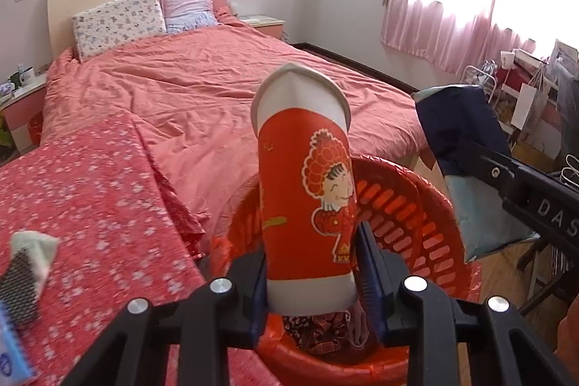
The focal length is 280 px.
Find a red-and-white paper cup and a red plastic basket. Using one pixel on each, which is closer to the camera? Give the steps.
Red-and-white paper cup: at (307, 187), depth ~ 9.6 cm
Red plastic basket: at (413, 205), depth ~ 34.4 cm
Comparison: 9.6 < 34.4
Answer: red-and-white paper cup
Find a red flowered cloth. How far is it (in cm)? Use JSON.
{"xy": [92, 195], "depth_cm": 23.5}
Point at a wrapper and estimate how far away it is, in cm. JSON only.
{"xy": [462, 141], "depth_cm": 15.2}
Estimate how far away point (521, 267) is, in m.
1.019
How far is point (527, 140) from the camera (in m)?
1.406
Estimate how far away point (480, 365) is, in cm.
5.1
